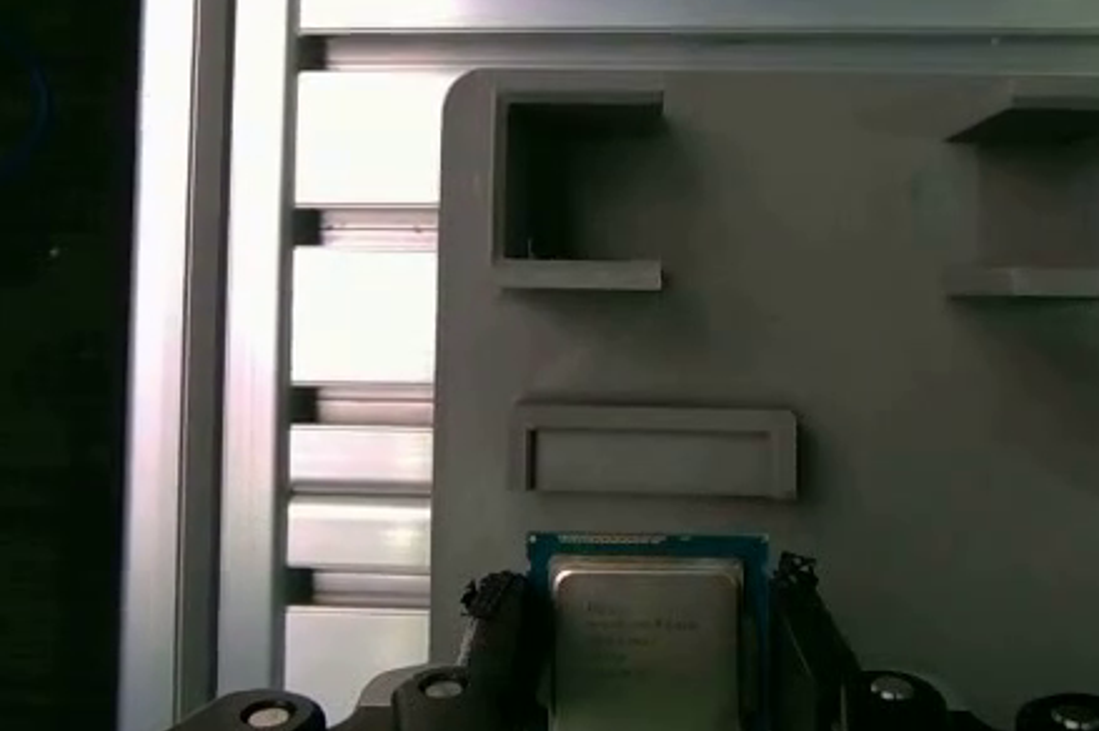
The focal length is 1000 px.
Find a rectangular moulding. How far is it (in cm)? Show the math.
Position in the image: (652, 454)
Endpoints: (523, 446), (796, 455)
Span in pixels = √((796 − 523)² + (455 − 446)²) = 273 px
True span ≈ 5.6 cm
Distance = focal length × true span ÷ span in pixels = 1000 × 5.6 ÷ 273 = 20.5 cm
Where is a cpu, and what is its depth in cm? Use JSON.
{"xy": [647, 664], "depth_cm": 15.1}
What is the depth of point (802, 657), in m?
0.128
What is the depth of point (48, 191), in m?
1.128
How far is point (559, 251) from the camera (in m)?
0.215
